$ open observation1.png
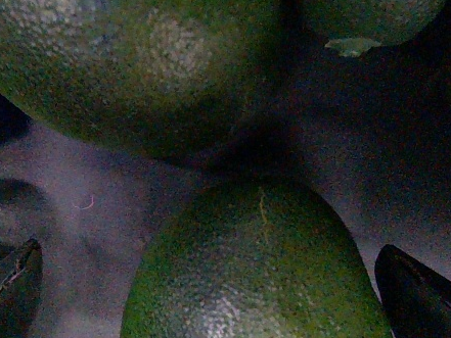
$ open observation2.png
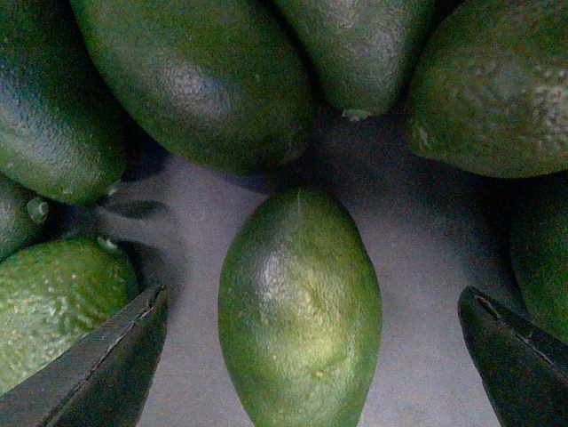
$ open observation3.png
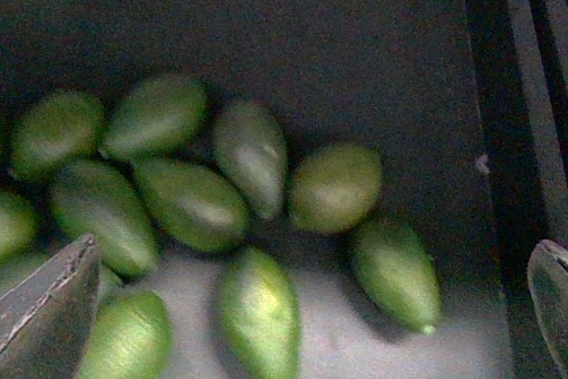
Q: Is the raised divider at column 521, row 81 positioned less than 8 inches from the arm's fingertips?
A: No
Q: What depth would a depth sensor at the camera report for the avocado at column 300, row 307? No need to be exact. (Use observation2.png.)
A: 4 inches
